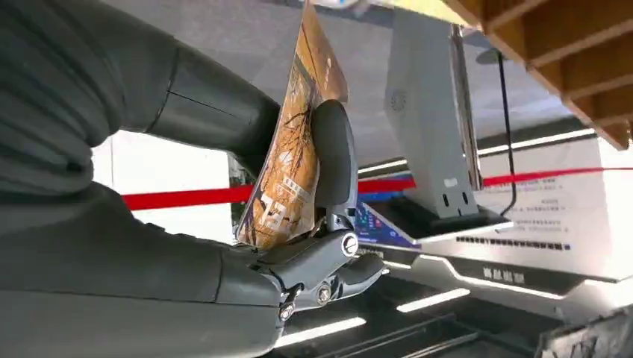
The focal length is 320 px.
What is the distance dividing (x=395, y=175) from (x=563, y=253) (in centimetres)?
385.5

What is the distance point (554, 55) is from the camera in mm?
114

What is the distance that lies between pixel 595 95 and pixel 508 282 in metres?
6.342

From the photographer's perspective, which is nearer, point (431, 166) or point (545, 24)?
point (545, 24)

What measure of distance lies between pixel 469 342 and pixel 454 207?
15.021 ft

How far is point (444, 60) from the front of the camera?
126.6 centimetres

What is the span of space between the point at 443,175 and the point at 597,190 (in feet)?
15.196

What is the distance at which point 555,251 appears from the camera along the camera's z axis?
15.696 ft

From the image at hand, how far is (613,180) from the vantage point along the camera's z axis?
432.5 centimetres

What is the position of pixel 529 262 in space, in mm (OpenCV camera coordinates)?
(3389, 1308, 5110)

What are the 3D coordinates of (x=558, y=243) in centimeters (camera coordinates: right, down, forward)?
(359.3, 93.0, 475.8)

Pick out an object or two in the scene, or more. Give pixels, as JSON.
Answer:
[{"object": "orange-and-brown printed card", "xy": [291, 172]}]

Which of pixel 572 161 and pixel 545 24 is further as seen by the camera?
pixel 572 161

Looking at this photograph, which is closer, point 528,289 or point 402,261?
point 528,289

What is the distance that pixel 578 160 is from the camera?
4526 mm

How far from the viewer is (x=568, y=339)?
225.2cm

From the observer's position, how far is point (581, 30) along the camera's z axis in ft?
0.348

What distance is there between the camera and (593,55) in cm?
12.3
